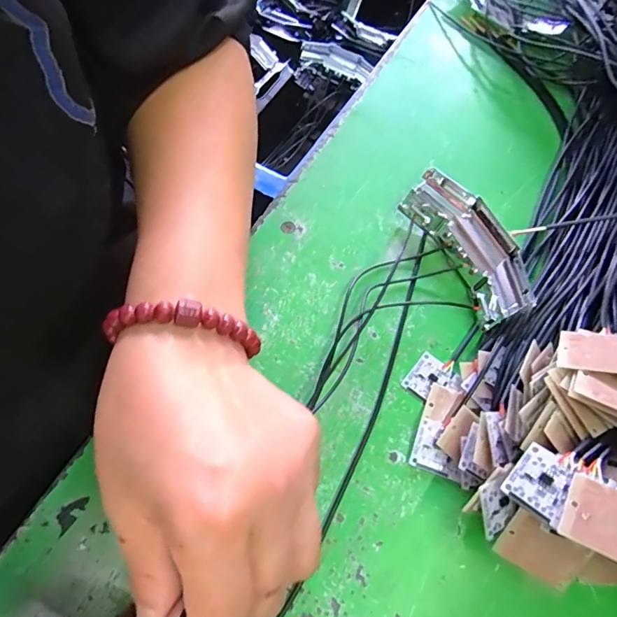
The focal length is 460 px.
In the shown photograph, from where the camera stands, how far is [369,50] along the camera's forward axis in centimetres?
56.3

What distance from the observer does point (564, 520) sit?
17.7 cm

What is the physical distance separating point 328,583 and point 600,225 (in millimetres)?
246

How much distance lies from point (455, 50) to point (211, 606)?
1.334 feet

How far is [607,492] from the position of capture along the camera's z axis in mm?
177

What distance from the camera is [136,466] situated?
156 mm

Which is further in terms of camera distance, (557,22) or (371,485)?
(557,22)

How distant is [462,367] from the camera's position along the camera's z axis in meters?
0.25

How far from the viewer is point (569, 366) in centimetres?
20.6

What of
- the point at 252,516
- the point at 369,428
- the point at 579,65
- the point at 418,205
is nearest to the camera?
the point at 252,516

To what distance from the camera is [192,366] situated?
17.6 centimetres

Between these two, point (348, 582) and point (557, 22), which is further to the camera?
point (557, 22)

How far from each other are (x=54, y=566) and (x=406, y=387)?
0.19m

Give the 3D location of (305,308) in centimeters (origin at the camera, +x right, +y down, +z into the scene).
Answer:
(-0.2, 0.0, 27.3)

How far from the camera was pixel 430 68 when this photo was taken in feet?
1.19

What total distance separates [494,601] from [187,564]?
0.508ft

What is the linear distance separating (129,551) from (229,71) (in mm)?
233

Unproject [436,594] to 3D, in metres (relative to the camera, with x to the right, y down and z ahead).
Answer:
(0.060, 0.134, 0.214)

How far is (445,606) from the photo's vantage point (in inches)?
8.36

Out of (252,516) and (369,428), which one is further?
(369,428)

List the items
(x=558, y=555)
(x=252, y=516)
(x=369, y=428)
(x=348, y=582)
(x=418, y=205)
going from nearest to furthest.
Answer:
(x=252, y=516) < (x=558, y=555) < (x=348, y=582) < (x=369, y=428) < (x=418, y=205)

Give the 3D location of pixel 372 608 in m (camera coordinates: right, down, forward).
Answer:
(0.029, 0.138, 0.211)

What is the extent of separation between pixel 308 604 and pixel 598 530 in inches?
5.02
